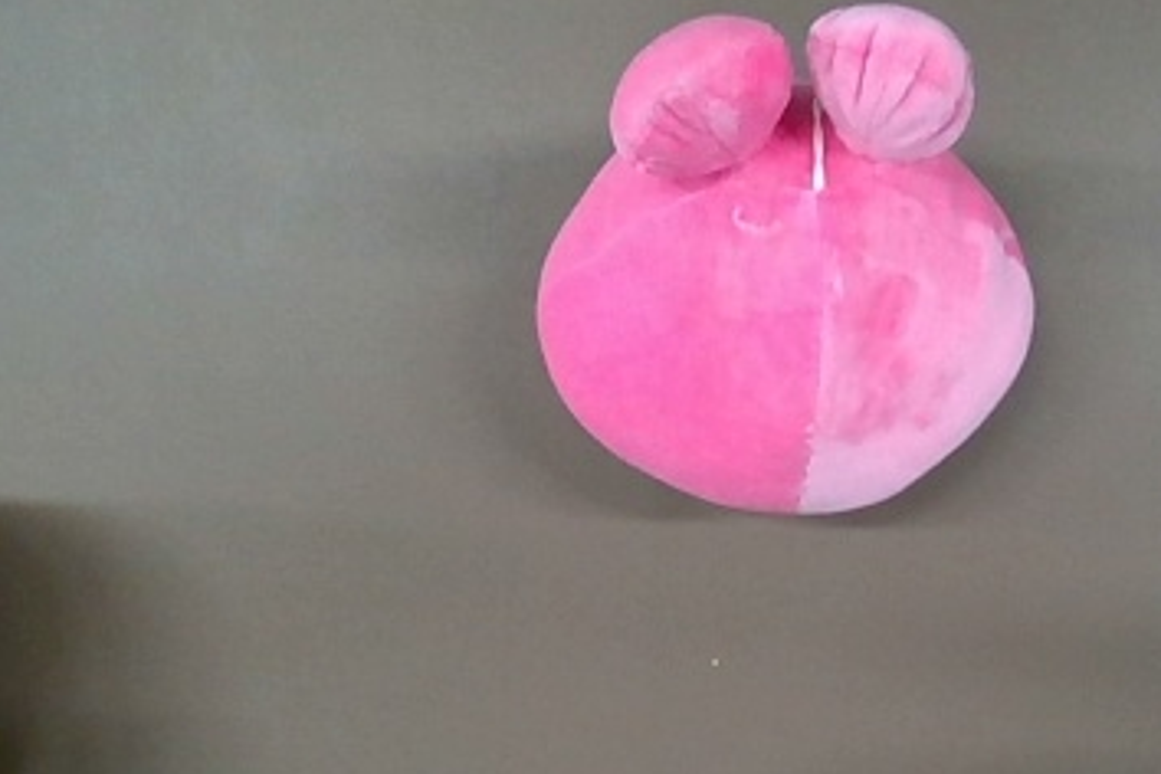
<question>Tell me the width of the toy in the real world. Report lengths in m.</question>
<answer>0.175 m</answer>
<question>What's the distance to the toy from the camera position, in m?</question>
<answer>0.419 m</answer>
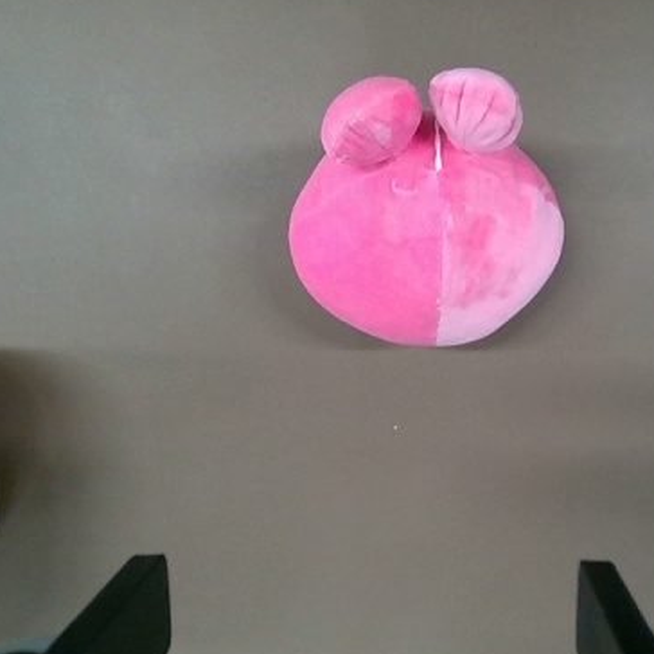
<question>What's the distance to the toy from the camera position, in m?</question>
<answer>0.413 m</answer>
